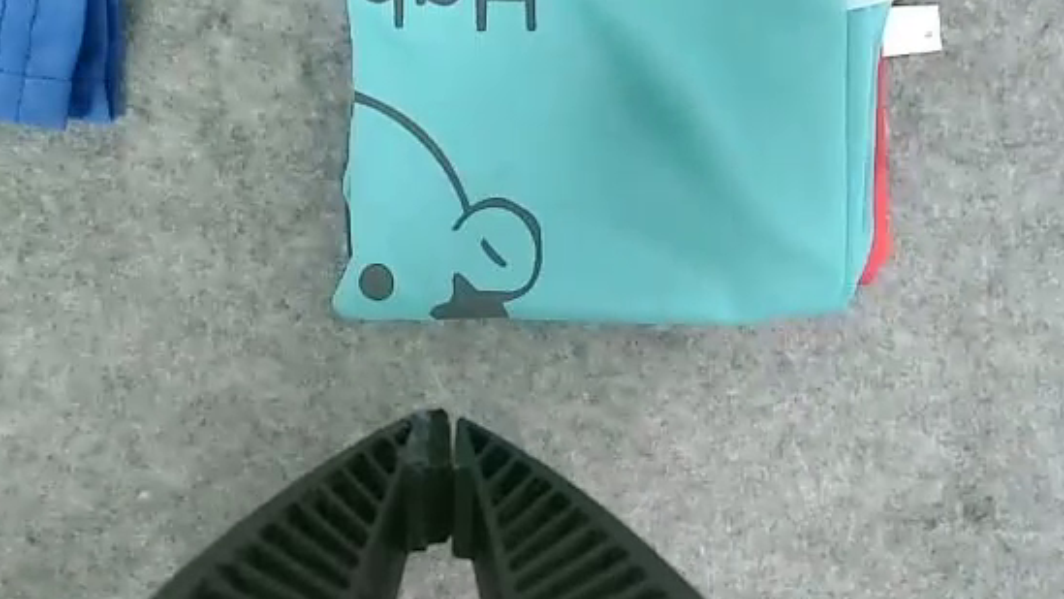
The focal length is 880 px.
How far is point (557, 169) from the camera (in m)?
0.238
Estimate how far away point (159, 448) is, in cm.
26.0
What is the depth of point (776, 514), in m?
0.296
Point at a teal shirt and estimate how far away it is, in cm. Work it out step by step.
Position in the image: (626, 63)
Edge pixels: (353, 72), (884, 77)
Size in the image = √((884 - 353)² + (77 - 72)²) = 531 px
Physical size ≈ 14.0 cm
Distance = focal length × physical size / size in the image = 880 × 14.0 / 531 = 23.2 cm
